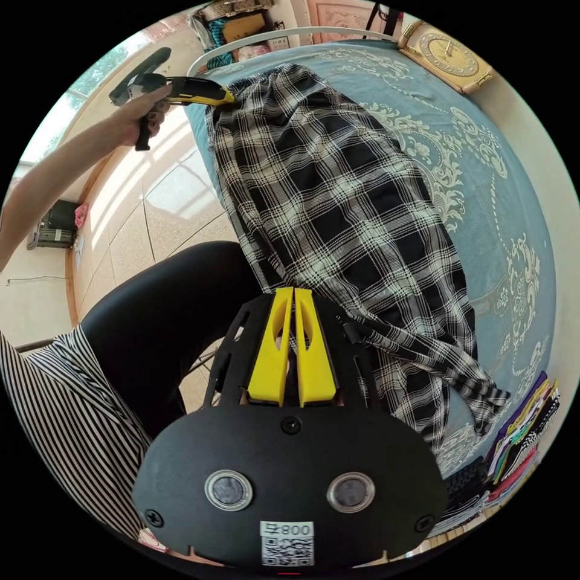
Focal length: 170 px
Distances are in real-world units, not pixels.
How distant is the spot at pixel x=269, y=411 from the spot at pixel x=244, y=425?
1 centimetre
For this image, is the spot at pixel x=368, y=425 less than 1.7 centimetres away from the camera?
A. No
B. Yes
A.
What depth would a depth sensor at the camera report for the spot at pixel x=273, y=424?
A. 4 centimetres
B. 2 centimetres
A.
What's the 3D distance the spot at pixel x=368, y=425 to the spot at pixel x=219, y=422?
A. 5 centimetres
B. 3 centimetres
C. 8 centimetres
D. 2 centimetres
A.
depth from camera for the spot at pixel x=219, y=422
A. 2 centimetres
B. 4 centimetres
B.
